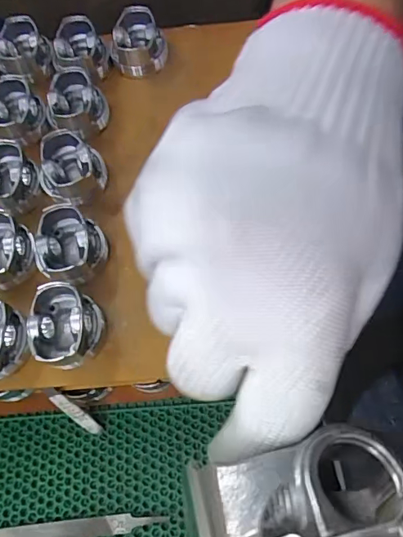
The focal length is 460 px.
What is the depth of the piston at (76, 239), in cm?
52.3
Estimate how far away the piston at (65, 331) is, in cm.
48.4
